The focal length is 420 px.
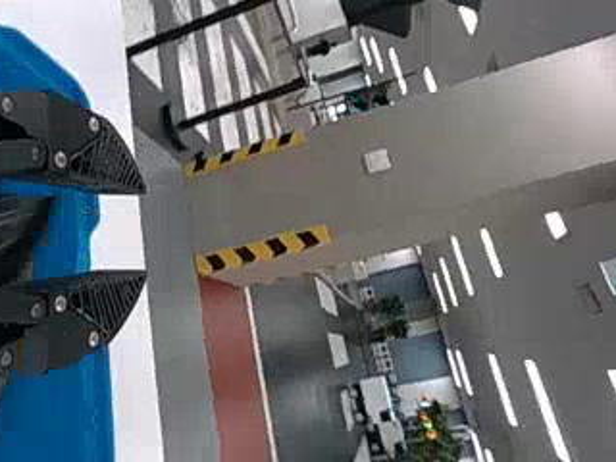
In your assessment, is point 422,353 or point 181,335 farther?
point 422,353

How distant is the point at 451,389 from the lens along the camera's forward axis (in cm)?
1123.8

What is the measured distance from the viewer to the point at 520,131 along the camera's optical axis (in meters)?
2.25

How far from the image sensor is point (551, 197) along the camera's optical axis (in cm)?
247.4

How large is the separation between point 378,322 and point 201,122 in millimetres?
9726

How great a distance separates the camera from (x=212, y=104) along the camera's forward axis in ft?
12.00

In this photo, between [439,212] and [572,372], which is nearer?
[439,212]

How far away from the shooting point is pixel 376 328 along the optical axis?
1148.2 cm

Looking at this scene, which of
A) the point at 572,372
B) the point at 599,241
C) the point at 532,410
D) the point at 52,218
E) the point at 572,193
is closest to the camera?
the point at 52,218

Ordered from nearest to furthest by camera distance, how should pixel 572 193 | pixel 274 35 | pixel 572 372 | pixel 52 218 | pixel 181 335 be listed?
pixel 52 218 → pixel 181 335 → pixel 572 193 → pixel 572 372 → pixel 274 35

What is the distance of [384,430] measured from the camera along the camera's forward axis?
327.75 inches

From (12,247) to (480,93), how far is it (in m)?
2.51

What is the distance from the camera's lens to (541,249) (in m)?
4.50

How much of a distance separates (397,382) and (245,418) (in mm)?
9512

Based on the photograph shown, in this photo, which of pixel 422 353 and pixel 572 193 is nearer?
pixel 572 193

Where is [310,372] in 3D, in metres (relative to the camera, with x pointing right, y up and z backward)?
(0.023, -1.660, -4.918)

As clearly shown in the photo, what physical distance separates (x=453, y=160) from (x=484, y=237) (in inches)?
177.02

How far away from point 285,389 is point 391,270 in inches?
323.62

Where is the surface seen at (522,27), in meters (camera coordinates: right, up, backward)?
(1.792, 1.708, -3.612)

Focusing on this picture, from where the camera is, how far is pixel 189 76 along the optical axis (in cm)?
323.8

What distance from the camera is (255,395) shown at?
304.7 cm

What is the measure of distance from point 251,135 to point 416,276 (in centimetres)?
796.6

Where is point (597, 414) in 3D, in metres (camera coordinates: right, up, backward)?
(2.779, -1.775, -4.222)
